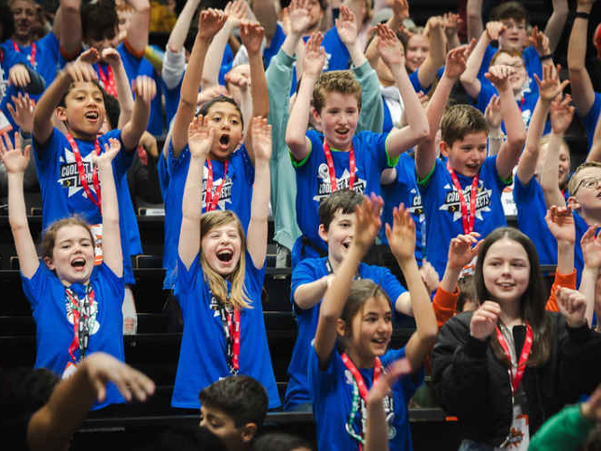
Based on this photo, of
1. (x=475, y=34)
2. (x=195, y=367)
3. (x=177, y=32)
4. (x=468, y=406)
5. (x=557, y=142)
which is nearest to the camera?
(x=468, y=406)

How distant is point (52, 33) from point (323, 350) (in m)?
7.75

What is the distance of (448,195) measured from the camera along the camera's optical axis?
9.75 m

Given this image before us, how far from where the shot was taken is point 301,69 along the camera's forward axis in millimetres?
12727

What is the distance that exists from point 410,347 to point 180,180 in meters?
3.44

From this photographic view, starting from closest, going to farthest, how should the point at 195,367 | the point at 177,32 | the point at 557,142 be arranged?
the point at 195,367 < the point at 557,142 < the point at 177,32

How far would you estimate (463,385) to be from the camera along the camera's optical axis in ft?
20.0

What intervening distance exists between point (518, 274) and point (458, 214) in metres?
2.94

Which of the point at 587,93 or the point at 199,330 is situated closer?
the point at 199,330

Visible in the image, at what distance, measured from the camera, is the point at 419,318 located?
652 centimetres

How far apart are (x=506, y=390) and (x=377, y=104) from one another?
4.66 meters

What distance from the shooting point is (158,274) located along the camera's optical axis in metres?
10.2

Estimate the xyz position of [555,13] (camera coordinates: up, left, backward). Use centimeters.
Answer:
(184, -221, -1574)

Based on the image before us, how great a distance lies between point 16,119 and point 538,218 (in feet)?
10.6

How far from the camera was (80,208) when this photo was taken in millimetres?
9797

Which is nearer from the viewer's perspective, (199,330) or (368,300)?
(368,300)

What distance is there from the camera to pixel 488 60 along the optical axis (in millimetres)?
14874

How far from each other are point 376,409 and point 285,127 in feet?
15.9

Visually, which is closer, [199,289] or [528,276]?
[528,276]

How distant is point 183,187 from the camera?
32.2 feet

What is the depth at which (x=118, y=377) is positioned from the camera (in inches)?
196

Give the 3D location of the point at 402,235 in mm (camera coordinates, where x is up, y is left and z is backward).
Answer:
(-38, -372, -6654)

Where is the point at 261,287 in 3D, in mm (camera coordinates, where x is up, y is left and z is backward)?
(-289, 181, -8509)
